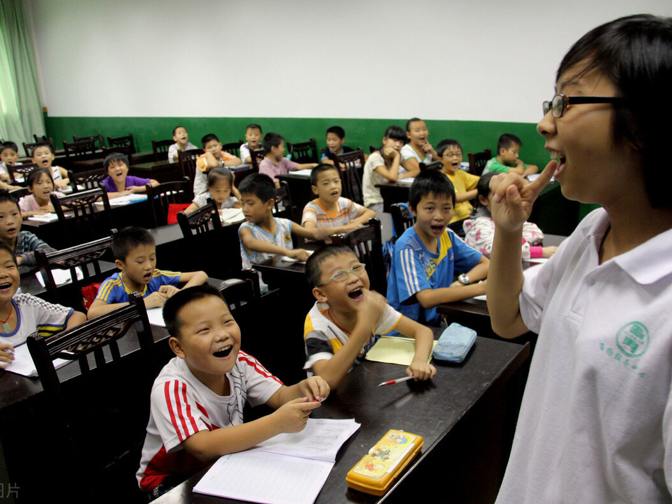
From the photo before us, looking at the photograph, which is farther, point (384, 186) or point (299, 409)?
point (384, 186)

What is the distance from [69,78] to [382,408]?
11167 millimetres

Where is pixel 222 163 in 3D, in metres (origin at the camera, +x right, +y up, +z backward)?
(-1.23, 0.96, -5.67)

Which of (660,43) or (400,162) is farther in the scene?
(400,162)

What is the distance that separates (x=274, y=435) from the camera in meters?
1.13

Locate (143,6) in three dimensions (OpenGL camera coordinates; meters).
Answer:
(-3.15, 4.03, -8.60)

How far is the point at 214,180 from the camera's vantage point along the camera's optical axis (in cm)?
382

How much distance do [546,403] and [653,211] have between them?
0.89ft

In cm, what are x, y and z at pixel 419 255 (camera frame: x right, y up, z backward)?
(34, -1, -213)

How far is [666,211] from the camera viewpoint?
0.60m

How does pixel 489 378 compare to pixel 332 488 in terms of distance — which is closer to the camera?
pixel 332 488

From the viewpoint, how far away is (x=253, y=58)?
7.44m

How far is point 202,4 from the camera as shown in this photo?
778 cm

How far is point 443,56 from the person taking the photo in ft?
18.2

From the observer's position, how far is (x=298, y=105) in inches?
280

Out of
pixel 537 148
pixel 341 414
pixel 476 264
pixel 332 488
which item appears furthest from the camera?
pixel 537 148

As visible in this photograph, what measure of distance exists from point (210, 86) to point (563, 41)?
5.25 metres

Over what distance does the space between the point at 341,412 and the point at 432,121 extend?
5.02 metres

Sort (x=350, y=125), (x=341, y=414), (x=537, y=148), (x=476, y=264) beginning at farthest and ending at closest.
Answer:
(x=350, y=125)
(x=537, y=148)
(x=476, y=264)
(x=341, y=414)

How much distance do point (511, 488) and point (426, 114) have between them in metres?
5.49

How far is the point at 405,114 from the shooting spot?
6.05m

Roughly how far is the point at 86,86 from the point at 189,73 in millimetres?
3086

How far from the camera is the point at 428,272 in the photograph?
7.07 feet
